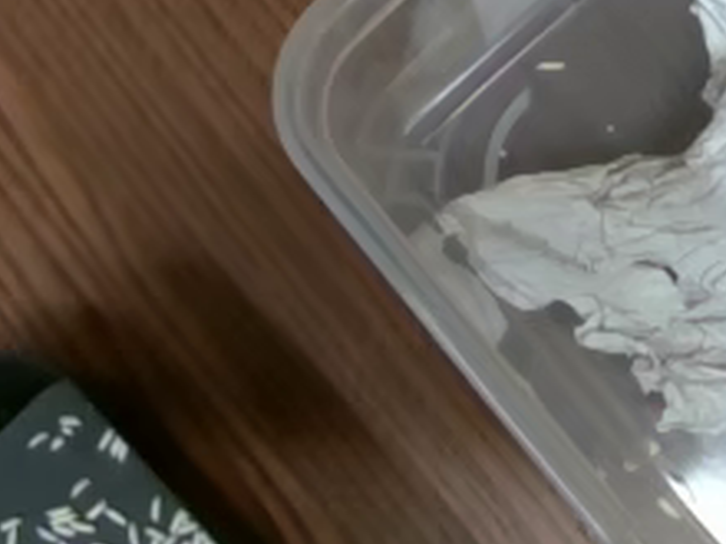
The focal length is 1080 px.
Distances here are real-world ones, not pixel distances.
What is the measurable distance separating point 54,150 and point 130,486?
92mm

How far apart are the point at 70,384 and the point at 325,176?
0.085m

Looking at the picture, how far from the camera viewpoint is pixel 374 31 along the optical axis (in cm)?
28.0

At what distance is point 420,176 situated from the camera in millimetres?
279

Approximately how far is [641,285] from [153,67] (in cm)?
14.2

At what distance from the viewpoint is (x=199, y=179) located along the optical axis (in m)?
0.289

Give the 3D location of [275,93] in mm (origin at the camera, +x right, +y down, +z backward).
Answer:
(-22, -46, -282)

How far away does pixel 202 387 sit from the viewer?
28.8 centimetres

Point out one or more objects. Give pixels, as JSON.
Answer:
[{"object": "clear waste bin", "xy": [371, 28]}]

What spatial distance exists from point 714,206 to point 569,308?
0.149ft

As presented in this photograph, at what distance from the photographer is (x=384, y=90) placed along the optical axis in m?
0.280

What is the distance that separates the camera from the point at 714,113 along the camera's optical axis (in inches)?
9.61

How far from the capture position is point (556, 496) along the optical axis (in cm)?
27.3

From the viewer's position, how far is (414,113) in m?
0.280

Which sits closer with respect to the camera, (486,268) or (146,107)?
(486,268)

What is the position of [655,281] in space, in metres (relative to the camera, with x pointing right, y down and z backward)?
(0.067, 0.002, -0.240)

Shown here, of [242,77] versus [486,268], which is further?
[242,77]
